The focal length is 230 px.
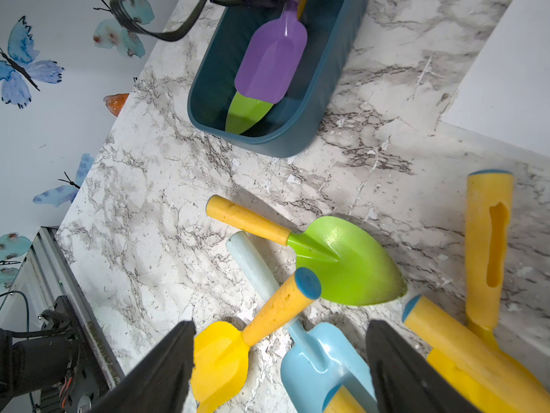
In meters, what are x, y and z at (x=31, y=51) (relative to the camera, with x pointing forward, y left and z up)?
(0.411, 0.436, 0.258)

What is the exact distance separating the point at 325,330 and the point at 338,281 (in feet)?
0.139

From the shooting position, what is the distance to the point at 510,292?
169 mm

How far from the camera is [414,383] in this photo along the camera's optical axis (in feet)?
0.197

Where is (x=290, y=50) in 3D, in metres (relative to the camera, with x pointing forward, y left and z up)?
(0.289, -0.019, 0.182)

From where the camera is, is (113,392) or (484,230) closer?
(113,392)

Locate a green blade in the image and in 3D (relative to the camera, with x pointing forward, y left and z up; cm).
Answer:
(246, 111), at (30.3, 3.7, 11.7)

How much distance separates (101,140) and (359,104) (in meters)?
0.579

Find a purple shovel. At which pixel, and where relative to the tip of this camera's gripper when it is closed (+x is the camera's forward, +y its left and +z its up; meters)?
[272,64], offset (0.204, 0.004, 0.222)

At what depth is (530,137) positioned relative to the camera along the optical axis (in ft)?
0.561

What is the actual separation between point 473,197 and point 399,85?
131 mm

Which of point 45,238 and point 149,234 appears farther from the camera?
point 45,238

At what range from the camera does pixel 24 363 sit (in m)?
0.300

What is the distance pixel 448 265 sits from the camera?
7.42 inches

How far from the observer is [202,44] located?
1.335ft

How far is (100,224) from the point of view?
42.2 cm

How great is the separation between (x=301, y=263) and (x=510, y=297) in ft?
0.526

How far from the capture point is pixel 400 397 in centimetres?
6.5
